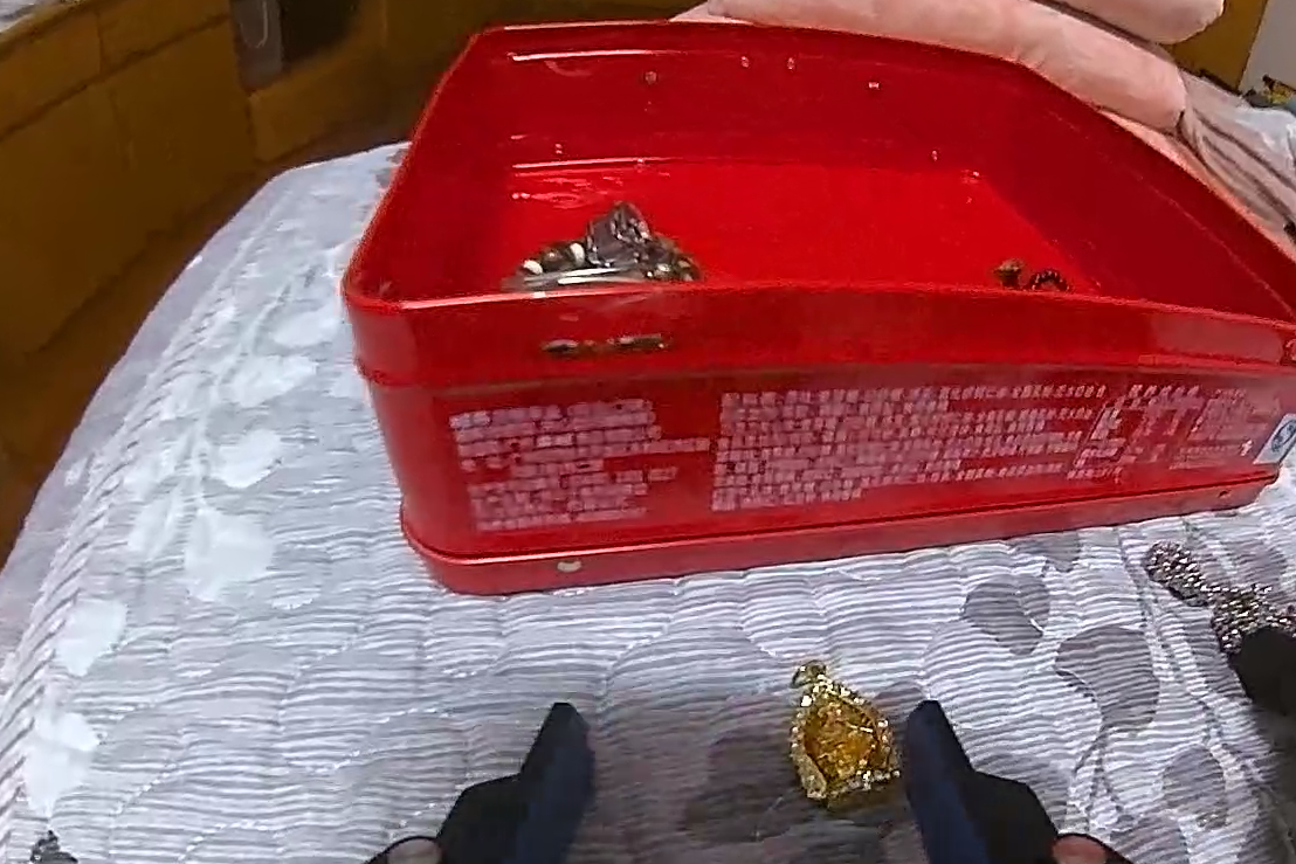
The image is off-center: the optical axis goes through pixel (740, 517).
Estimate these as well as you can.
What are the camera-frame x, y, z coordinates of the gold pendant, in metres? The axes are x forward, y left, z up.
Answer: [0.126, -0.017, -0.037]
